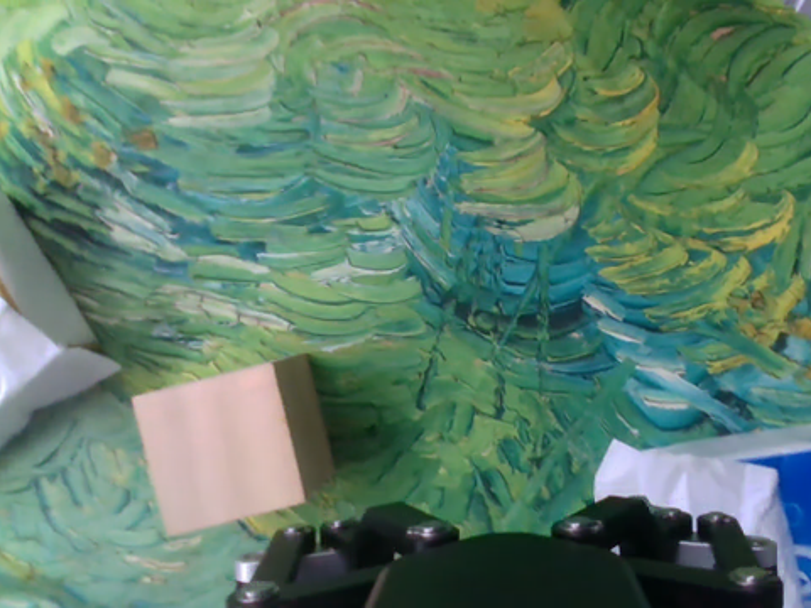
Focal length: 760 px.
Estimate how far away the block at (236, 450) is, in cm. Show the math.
Actual size ≈ 5.8 cm
Opposite edges: (218, 375), (253, 515)
Apparent size = √((253 - 218)² + (515 - 375)²) = 144 px
Depth = focal length · actual size / apparent size = 760 · 5.8 / 144 = 30.6 cm
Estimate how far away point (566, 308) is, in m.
0.371
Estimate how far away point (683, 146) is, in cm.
37.4
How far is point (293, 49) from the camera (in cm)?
36.8
